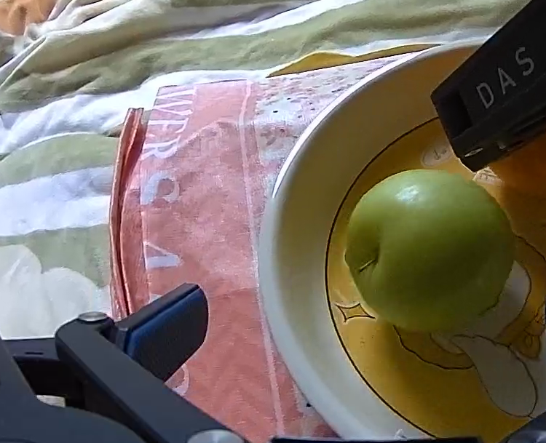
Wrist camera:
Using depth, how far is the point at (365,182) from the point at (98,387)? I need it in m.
~0.167 m
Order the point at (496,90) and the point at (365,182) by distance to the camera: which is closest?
the point at (496,90)
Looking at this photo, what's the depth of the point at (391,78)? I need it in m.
~0.227 m
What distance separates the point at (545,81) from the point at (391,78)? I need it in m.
~0.132 m
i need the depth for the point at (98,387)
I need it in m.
~0.084 m
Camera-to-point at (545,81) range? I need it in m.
~0.100 m
